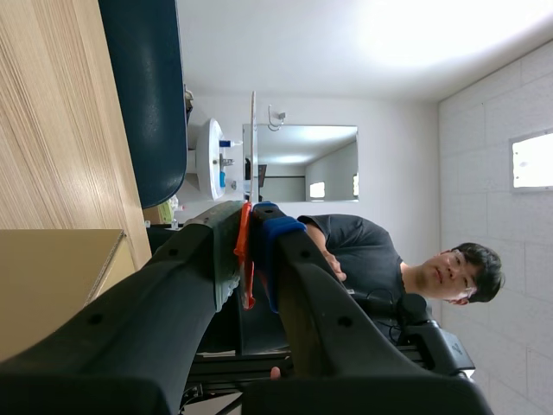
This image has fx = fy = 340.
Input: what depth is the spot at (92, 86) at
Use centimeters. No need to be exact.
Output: 39 centimeters
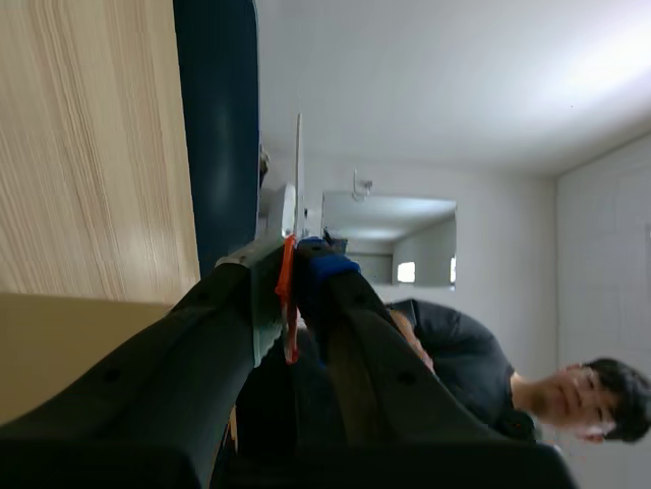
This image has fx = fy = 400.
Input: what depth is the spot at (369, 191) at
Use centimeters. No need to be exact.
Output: 264 centimeters
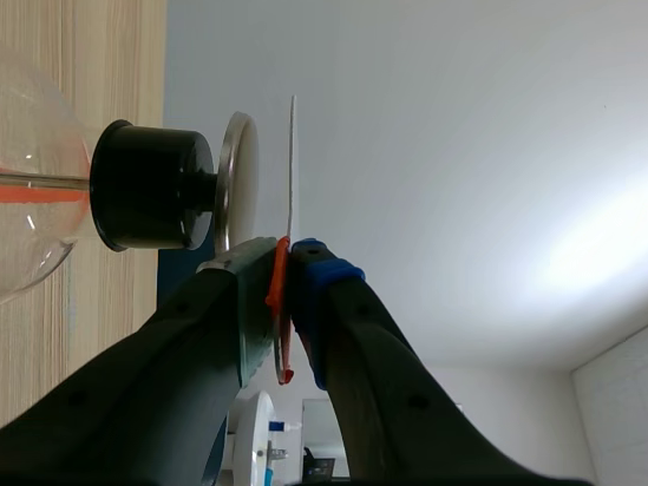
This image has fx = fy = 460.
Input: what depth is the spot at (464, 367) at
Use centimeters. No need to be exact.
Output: 267 centimeters
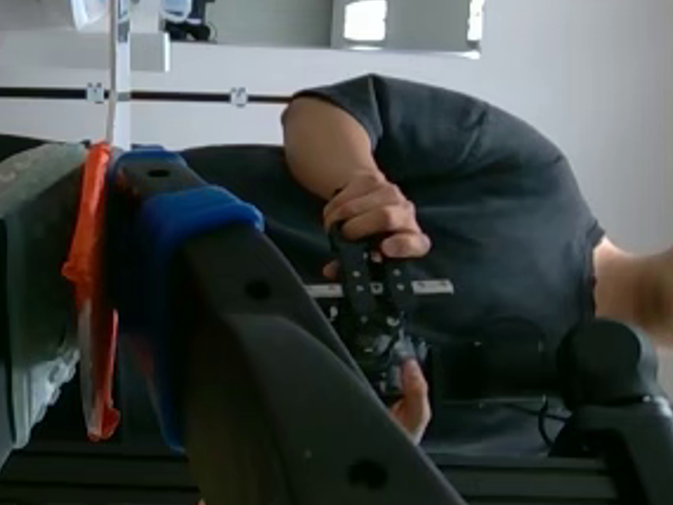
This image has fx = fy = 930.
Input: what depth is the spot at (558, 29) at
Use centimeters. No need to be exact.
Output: 264 centimeters
